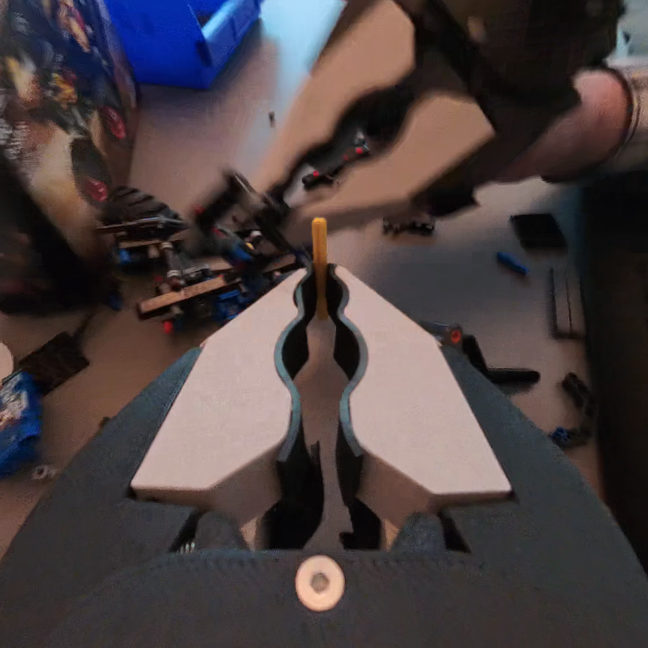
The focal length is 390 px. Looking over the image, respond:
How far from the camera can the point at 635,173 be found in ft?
0.835

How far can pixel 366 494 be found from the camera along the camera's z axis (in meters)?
0.073

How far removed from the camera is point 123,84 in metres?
0.344

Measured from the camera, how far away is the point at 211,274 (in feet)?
0.843

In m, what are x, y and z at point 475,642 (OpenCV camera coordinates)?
(0.017, 0.036, 0.046)

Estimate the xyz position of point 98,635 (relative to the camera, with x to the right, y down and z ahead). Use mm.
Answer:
(-26, 36, 46)

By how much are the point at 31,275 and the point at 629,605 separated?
0.297m

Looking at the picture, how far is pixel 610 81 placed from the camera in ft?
0.698

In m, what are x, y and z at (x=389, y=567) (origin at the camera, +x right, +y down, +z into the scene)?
(0.008, 0.031, 0.052)

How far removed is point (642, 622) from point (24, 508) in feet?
0.832

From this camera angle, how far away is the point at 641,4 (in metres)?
2.040

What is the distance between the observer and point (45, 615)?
5.1cm

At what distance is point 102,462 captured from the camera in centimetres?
6.9

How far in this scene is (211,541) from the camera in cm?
5.7

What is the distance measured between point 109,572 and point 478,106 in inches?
6.73
